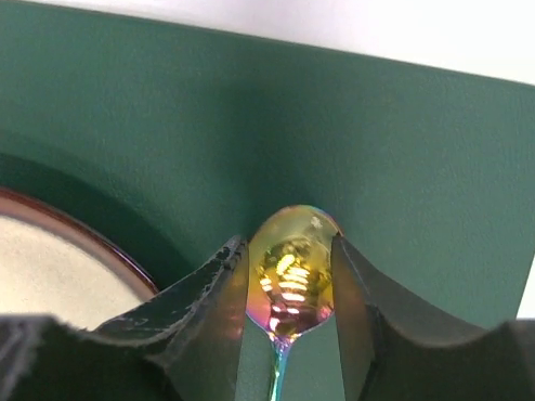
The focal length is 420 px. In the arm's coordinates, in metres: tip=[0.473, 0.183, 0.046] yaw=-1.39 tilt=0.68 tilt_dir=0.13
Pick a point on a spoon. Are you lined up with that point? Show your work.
Spoon: pixel (290, 295)
Where the gripper would land if it went straight down: (290, 244)
Error right in the image ≈ -0.001 m
Error up in the image ≈ -0.014 m
Image right, in the arm's axes = (cos(yaw), sin(yaw)) = (cos(-1.39), sin(-1.39)) = (0.180, -0.984)
Image up, in the arm's axes = (-sin(yaw), cos(yaw)) = (0.984, 0.180)
Move = error right × image right + error up × image up = -0.001 × (0.180, -0.984) + (-0.014) × (0.984, 0.180) = (-0.014, -0.002) m
Target = tip + move = (0.473, 0.183) + (-0.014, -0.002) = (0.459, 0.181) m
Length of the move = √((-0.014)² + (-0.002)²) = 0.014 m
Lined up (within 0.02 m)? 0.014 < 0.02, so yes
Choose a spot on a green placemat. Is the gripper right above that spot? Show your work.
Green placemat: pixel (170, 134)
Where the gripper would land if it went straight down: (290, 244)
Error right in the image ≈ -0.045 m
Error up in the image ≈ 0.038 m
Image right, in the arm's axes = (cos(yaw), sin(yaw)) = (cos(-1.39), sin(-1.39)) = (0.180, -0.984)
Image up, in the arm's axes = (-sin(yaw), cos(yaw)) = (0.984, 0.180)
Move = error right × image right + error up × image up = -0.045 × (0.180, -0.984) + 0.038 × (0.984, 0.180) = (0.029, 0.051) m
Target = tip + move = (0.473, 0.183) + (0.029, 0.051) = (0.502, 0.234) m
Length of the move = √(0.029² + 0.051²) = 0.059 m
Lined up (within 0.02 m)? 0.059 ≥ 0.02, so no
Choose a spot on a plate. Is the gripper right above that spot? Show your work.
Plate: pixel (18, 256)
Where the gripper would land if it went straight down: (290, 244)
Error right in the image ≈ -0.103 m
Error up in the image ≈ -0.008 m
Image right, in the arm's axes = (cos(yaw), sin(yaw)) = (cos(-1.39), sin(-1.39)) = (0.180, -0.984)
Image up, in the arm's axes = (-sin(yaw), cos(yaw)) = (0.984, 0.180)
Move = error right × image right + error up × image up = -0.103 × (0.180, -0.984) + (-0.008) × (0.984, 0.180) = (-0.026, 0.100) m
Target = tip + move = (0.473, 0.183) + (-0.026, 0.100) = (0.447, 0.283) m
Length of the move = √((-0.026)² + 0.100²) = 0.103 m
Lined up (within 0.02 m)? 0.103 ≥ 0.02, so no
